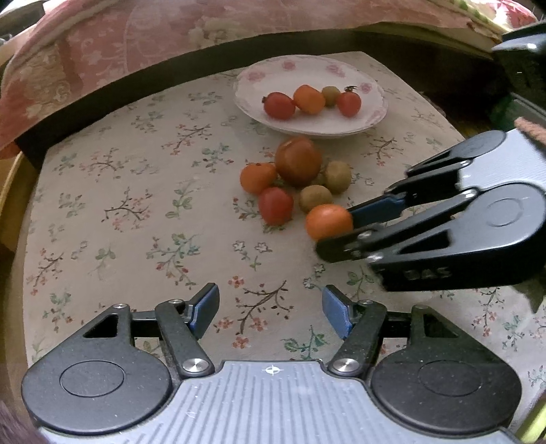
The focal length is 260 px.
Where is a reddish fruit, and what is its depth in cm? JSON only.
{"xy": [279, 107], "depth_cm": 25.4}
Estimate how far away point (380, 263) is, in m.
0.105
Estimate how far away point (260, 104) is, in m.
0.278
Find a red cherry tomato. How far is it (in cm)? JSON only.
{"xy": [275, 204], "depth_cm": 19.9}
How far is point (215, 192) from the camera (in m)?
0.231
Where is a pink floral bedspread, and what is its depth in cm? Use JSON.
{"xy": [154, 34], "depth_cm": 24.4}
